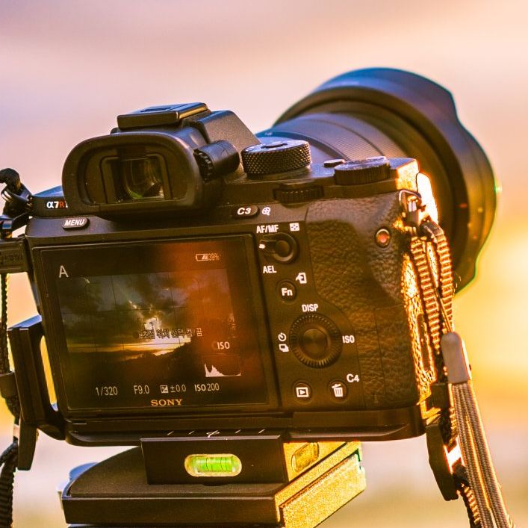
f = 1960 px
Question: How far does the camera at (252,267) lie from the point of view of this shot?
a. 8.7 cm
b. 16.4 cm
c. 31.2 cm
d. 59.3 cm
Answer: d

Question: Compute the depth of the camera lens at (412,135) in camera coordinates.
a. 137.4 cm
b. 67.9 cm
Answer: b

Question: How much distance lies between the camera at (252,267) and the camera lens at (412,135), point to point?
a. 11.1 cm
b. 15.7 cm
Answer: a

